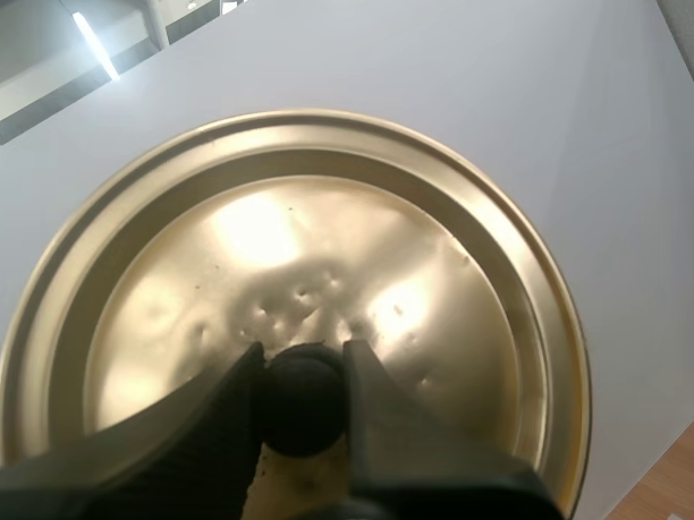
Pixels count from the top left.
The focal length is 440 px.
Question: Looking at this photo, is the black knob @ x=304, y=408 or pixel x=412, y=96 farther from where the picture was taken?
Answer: pixel x=412, y=96

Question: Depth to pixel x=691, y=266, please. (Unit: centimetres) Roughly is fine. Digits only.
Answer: 62

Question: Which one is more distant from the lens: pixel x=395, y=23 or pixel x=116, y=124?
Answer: pixel x=395, y=23

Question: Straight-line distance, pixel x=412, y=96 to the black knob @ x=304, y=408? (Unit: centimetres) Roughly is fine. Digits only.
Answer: 43

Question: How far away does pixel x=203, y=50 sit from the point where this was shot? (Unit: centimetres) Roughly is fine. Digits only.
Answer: 42

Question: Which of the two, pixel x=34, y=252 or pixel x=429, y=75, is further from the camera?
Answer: pixel x=429, y=75

